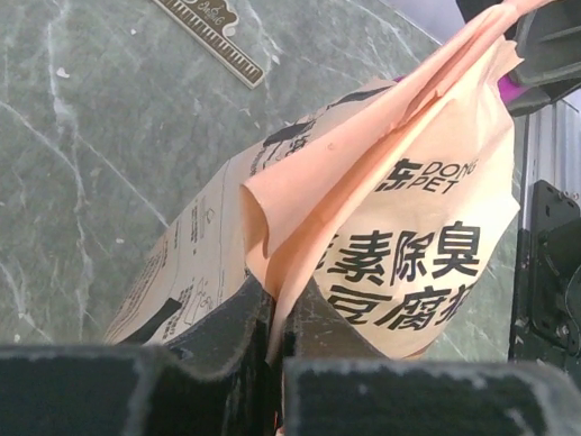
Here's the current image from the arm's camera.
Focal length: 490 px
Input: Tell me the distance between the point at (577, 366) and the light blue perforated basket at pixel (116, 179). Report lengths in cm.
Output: Not visible.
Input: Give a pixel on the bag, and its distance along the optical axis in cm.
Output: (416, 252), 16.1 cm
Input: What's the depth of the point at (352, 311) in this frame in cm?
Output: 16.3
